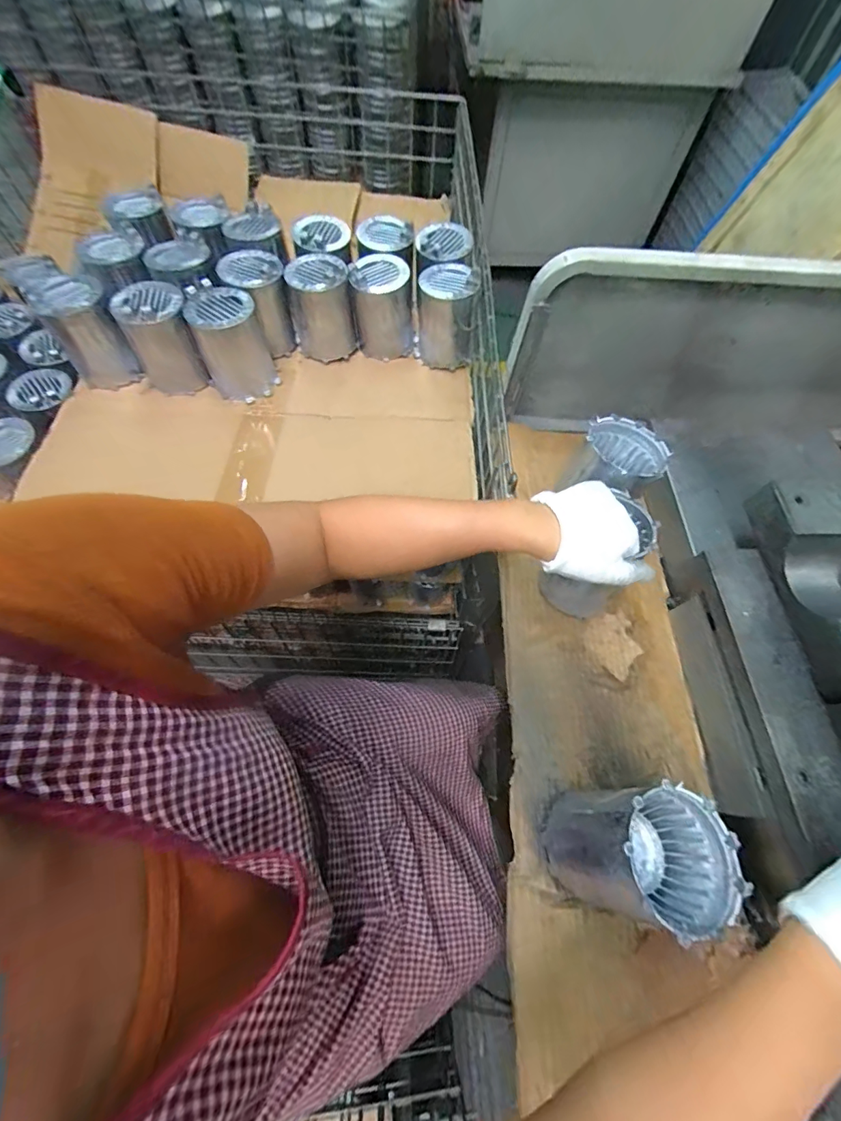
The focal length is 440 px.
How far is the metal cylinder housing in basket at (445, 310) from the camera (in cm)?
68.2
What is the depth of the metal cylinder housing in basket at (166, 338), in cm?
61.7
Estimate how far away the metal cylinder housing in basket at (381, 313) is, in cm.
68.2
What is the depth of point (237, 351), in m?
0.573
